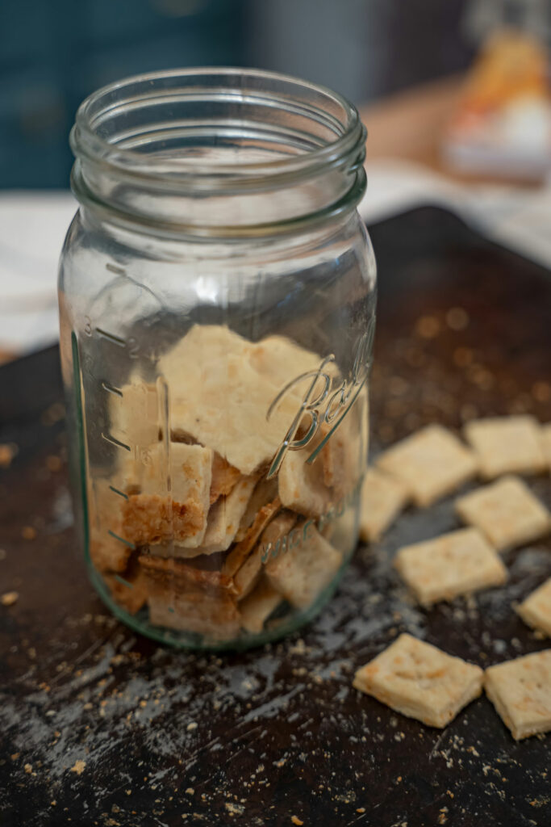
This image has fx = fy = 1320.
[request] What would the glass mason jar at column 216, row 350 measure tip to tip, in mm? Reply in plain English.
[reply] The longest visible dimension of the glass mason jar at column 216, row 350 is 179 millimetres.
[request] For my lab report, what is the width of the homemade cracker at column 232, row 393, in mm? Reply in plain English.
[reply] From the image, the width of the homemade cracker at column 232, row 393 is estimated at 43 millimetres.
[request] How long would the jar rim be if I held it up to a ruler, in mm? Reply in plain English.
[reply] Physically, the jar rim is about 85 millimetres in length.
